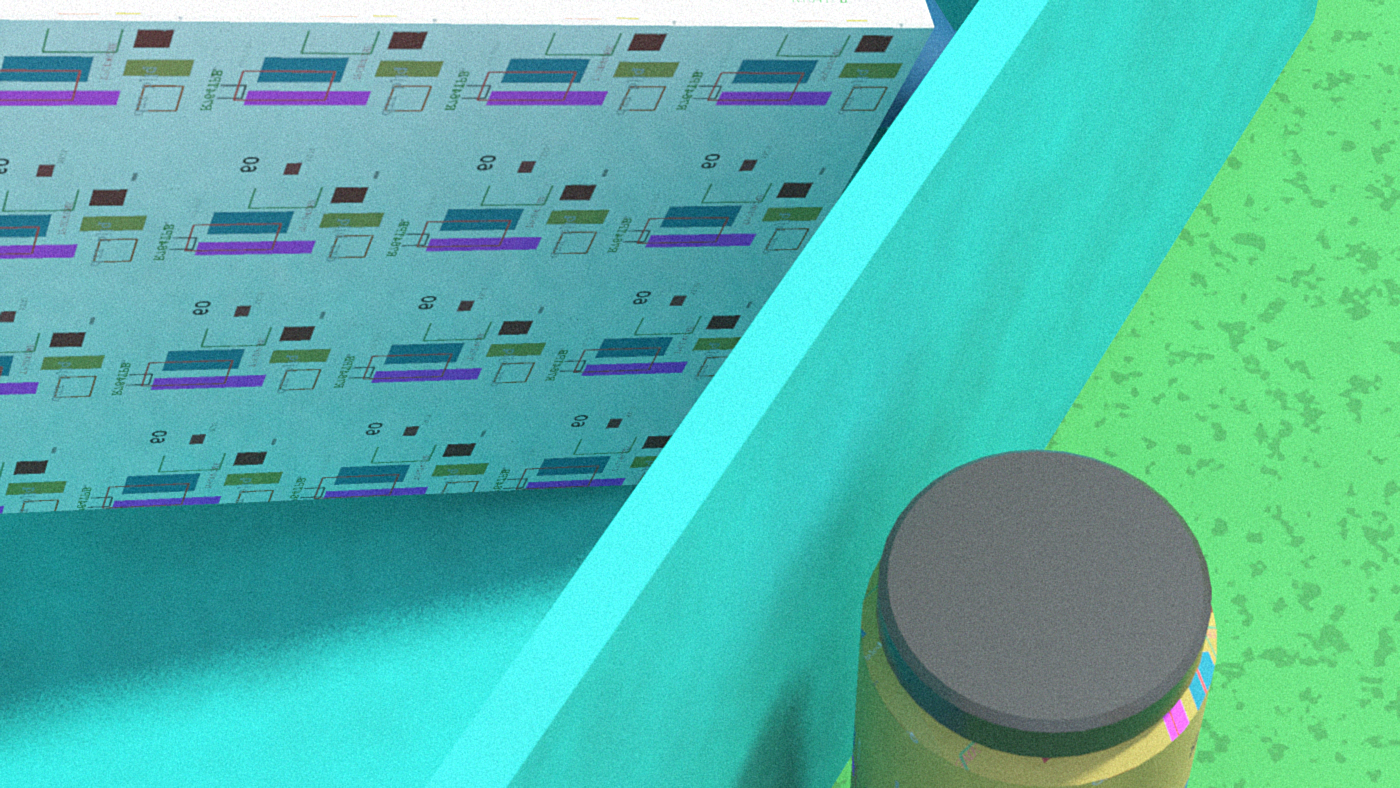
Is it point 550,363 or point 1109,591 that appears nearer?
point 1109,591

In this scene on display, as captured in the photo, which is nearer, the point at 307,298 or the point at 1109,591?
the point at 1109,591

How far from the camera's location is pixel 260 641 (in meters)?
0.921

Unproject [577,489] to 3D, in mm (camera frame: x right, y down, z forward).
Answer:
(-33, 26, 949)

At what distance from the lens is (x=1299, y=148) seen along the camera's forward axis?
1.024 metres

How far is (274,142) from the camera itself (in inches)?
30.48

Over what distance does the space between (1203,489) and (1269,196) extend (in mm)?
106

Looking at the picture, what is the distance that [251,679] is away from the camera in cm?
91.5

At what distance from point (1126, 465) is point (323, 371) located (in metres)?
0.235

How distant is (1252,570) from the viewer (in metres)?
0.939

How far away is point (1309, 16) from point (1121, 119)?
188 millimetres

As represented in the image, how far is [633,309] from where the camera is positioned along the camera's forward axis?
2.851 ft

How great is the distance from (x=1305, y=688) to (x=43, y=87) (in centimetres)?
37.7

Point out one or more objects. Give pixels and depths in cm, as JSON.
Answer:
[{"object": "jar", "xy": [1034, 633], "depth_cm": 74.9}]

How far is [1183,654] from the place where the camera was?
745 mm

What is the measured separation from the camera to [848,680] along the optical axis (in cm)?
86.5

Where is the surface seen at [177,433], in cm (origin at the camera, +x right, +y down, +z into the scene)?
(-13.0, 1.0, 86.7)

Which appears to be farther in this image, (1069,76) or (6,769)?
(6,769)
